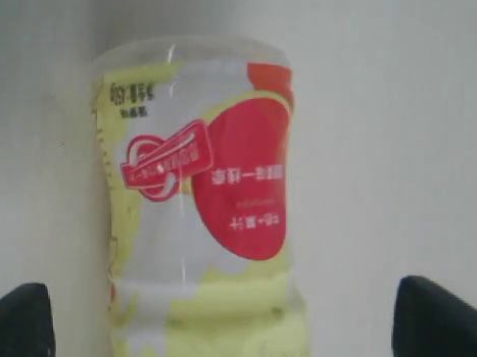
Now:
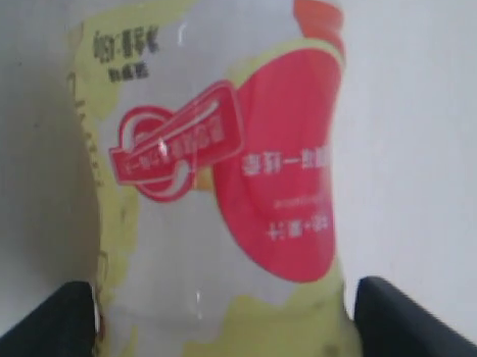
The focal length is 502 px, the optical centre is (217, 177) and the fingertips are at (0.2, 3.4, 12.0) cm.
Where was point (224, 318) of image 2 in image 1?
[199, 283]
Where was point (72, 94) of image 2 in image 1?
[94, 124]
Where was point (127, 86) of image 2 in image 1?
[133, 121]
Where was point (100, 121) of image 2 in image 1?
[114, 144]
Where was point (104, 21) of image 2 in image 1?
[118, 77]
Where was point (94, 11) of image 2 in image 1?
[111, 69]
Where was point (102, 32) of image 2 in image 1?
[117, 84]
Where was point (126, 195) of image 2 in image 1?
[131, 196]
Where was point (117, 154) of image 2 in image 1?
[126, 167]
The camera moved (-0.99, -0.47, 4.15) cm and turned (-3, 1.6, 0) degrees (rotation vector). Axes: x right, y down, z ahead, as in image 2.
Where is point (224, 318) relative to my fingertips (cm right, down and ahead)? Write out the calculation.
Same point in image 1: (199, 283)
Lens distortion: small
With the camera's turn undone = (199, 283) rotated by (3, -1.6, 0) degrees = (185, 256)
Disparity in y = 256 - 318 = -62 px
Pixels from centre = 256 - 177 = 79 px
Depth = (focal length * move down - pixels from centre * move ahead) / disparity = (502 * (-0.47) - 79 * 4.15) / (-62) = (-235.94 - 327.85) / (-62) = -563.79 / (-62) = 9.1 cm
Right of the camera = (x - centre x) * depth / focal length = (224 - 217) * 9.1 / 502 = 0.1 cm
Down from the camera = (y - centre y) * depth / focal length = (318 - 177) * 9.1 / 502 = 2.6 cm
Offset = (right, down, depth) - fingertips = (0.1, 2.6, 9.1) - (0.2, 3.4, 12.0) = (-0.1, -0.8, -2.9) cm
Between the fingers? maybe
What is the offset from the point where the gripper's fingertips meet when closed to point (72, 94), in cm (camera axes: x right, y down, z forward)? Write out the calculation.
Same point in image 1: (94, 124)
Lens distortion: small
With the camera's turn undone = (94, 124) rotated by (3, -1.6, 0) degrees = (78, 97)
Disparity in x = 78 - 72 = 6 px, too small to triangulate
Depth by eye ~ 13.4 cm
Right of the camera = (x - centre x) * depth / focal length = (72 - 217) * 13.4 / 502 = -3.9 cm
Down from the camera = (y - centre y) * depth / focal length = (94 - 177) * 13.4 / 502 = -2.2 cm
Offset = (right, down, depth) - fingertips = (-3.9, -2.2, 13.4) - (0.2, 3.4, 12.0) = (-4.1, -5.6, 1.4) cm
Between the fingers? no
